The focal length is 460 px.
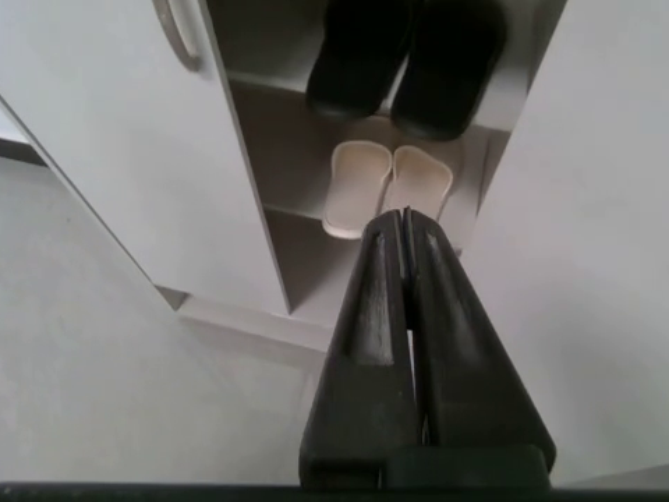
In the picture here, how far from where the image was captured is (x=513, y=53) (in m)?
0.509

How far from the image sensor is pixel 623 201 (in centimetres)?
31.5

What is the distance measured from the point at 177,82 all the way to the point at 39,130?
0.234m

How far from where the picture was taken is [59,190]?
1219 mm

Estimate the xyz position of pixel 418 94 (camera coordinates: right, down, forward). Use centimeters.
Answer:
(8.8, -16.4, 47.2)

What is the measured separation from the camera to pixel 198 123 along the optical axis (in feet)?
1.564

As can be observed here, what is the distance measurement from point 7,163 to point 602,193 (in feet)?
4.674

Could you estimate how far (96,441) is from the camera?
94.7cm

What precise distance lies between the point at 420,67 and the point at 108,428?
2.979ft

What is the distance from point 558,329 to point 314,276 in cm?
52.5

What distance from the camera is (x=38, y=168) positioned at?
49.18 inches

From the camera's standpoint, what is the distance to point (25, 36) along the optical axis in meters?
0.438

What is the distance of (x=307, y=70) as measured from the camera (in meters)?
0.499

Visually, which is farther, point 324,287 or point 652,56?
point 324,287

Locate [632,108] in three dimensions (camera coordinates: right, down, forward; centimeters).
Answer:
(19.1, -9.2, 27.8)

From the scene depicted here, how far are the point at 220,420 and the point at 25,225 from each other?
705 millimetres

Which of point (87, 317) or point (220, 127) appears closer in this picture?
point (220, 127)

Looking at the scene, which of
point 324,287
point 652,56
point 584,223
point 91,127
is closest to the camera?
point 652,56

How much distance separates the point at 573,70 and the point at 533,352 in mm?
332

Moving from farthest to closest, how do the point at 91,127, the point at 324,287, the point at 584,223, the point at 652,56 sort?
the point at 324,287, the point at 91,127, the point at 584,223, the point at 652,56

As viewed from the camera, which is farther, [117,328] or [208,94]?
[117,328]

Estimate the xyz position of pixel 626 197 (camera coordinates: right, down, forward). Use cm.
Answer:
(20.9, -3.9, 31.2)

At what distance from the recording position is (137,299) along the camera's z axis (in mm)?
1078
